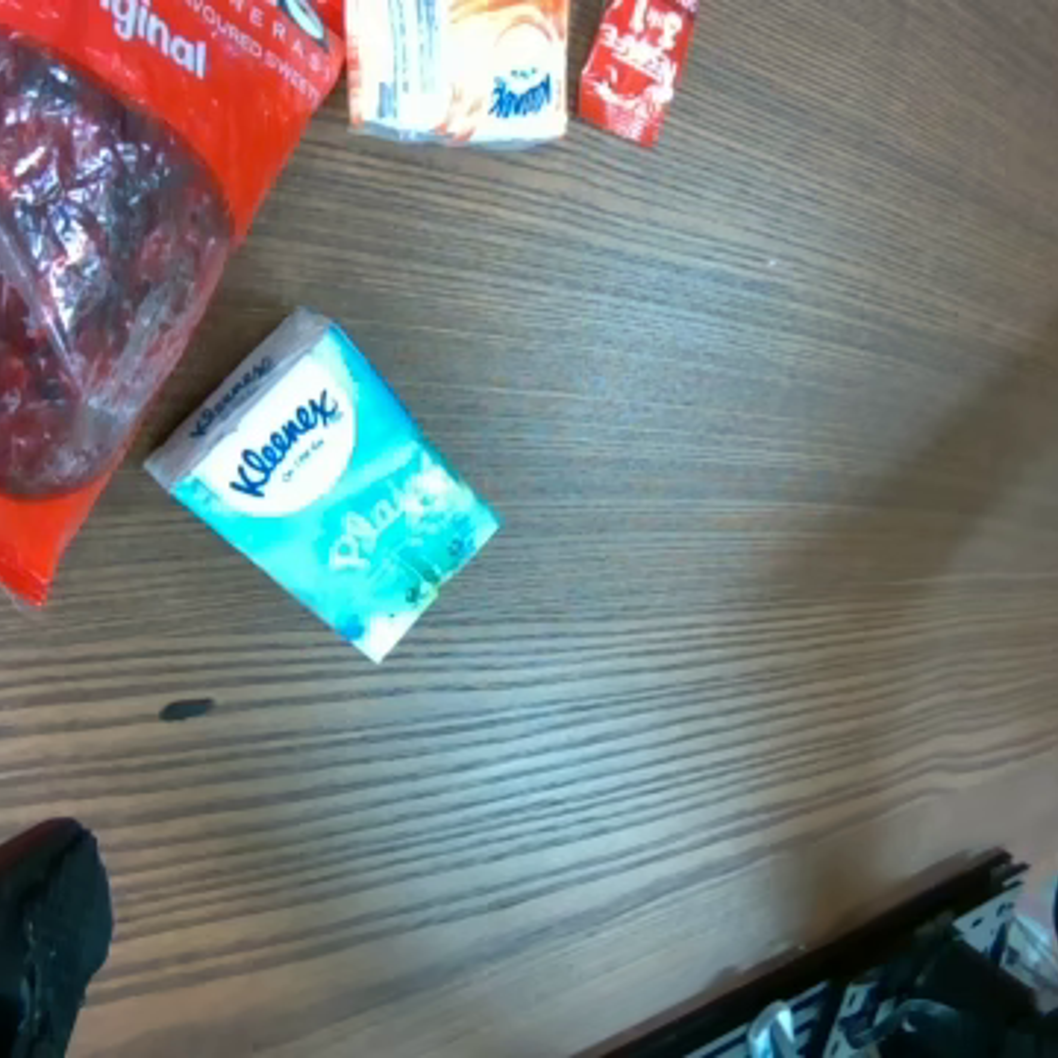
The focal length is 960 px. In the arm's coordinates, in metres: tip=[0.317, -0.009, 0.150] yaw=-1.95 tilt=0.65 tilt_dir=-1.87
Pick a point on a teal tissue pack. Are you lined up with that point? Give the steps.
Teal tissue pack: at (304, 465)
Going straight down, the gripper lands at: (165, 470)
Gap right in the image ≈ 0.026 m
Gap up in the image ≈ -0.001 m
Image right, in the arm's axes = (cos(yaw), sin(yaw)) = (cos(-1.95), sin(-1.95)) = (-0.370, -0.929)
Image up, in the arm's axes = (-sin(yaw), cos(yaw)) = (0.929, -0.370)
Move = gap right × image right + gap up × image up = 0.026 × (-0.370, -0.929) + (-0.001) × (0.929, -0.370) = (-0.011, -0.024) m
Target = tip + move = (0.317, -0.009) + (-0.011, -0.024) = (0.306, -0.033) m
Distance to move = √((-0.011)² + (-0.024)²) = 0.026 m
Lined up (within 0.02 m)? 0.026 ≥ 0.02, so no
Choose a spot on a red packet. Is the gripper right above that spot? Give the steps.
Red packet: at (636, 57)
Going straight down, the gripper lands at: (165, 470)
Gap right in the image ≈ 0.140 m
Gap up in the image ≈ 0.085 m
Image right, in the arm's axes = (cos(yaw), sin(yaw)) = (cos(-1.95), sin(-1.95)) = (-0.370, -0.929)
Image up, in the arm's axes = (-sin(yaw), cos(yaw)) = (0.929, -0.370)
Move = gap right × image right + gap up × image up = 0.140 × (-0.370, -0.929) + 0.085 × (0.929, -0.370) = (0.027, -0.162) m
Target = tip + move = (0.317, -0.009) + (0.027, -0.162) = (0.344, -0.171) m
Distance to move = √(0.027² + (-0.162)²) = 0.164 m
Lined up (within 0.02 m)? 0.164 ≥ 0.02, so no
